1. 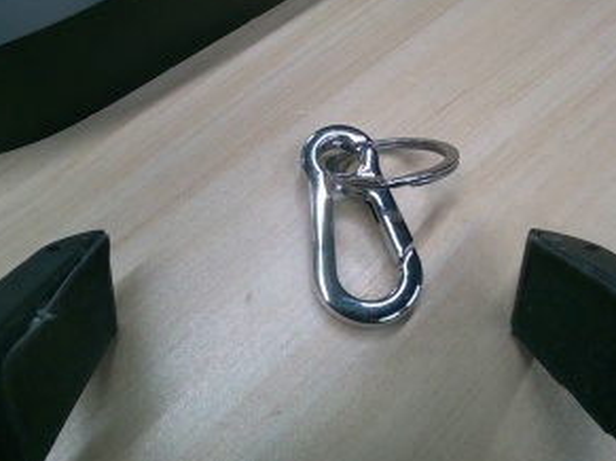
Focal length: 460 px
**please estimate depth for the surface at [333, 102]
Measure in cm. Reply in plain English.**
Close to 12.9 centimetres.

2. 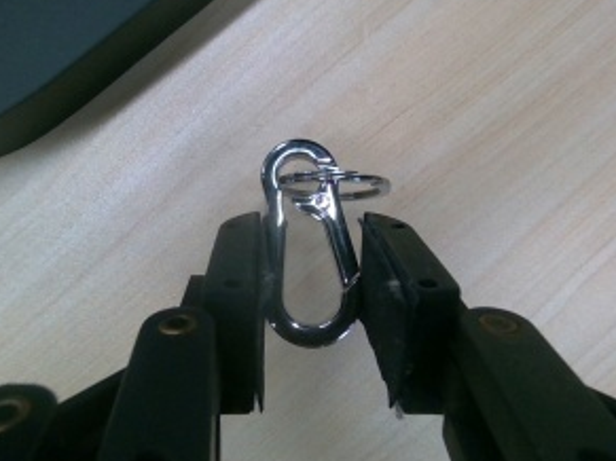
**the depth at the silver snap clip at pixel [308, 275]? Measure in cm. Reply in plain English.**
It's roughly 14.3 centimetres from the lens.

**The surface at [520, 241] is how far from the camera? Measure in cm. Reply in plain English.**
The camera is 15.8 centimetres from the surface at [520, 241].

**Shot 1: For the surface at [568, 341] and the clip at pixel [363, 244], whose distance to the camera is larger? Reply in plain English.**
The clip at pixel [363, 244], it's more distant.

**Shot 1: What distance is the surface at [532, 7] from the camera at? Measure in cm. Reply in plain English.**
Estimated at 15.3 centimetres.

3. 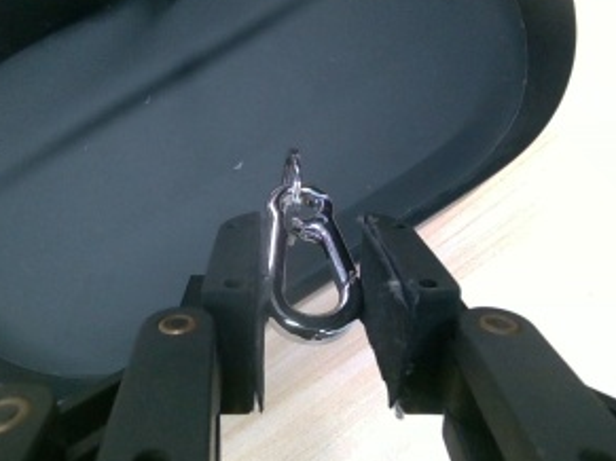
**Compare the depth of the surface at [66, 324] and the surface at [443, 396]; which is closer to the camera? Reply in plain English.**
The surface at [443, 396] is closest.

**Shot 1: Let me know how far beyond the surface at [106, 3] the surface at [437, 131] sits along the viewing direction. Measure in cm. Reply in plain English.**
2.7 centimetres.

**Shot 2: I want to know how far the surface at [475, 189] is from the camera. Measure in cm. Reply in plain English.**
About 15.4 centimetres from the camera.

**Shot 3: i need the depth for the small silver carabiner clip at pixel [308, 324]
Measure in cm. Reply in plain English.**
It's about 10.2 centimetres away.

